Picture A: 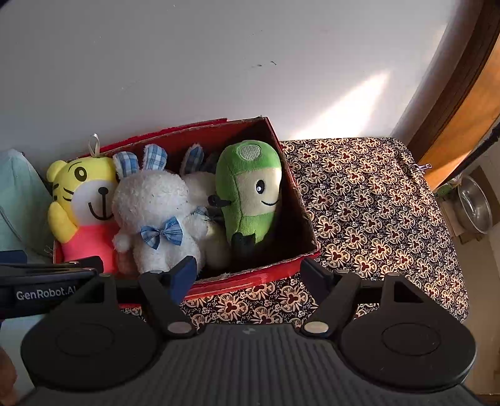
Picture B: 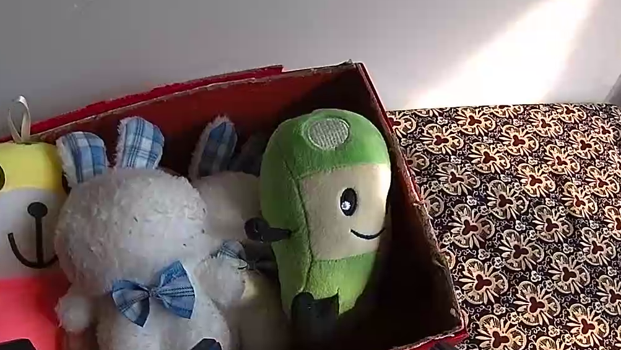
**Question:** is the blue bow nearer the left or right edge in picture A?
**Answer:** Left

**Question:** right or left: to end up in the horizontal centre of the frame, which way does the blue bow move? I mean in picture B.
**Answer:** Right

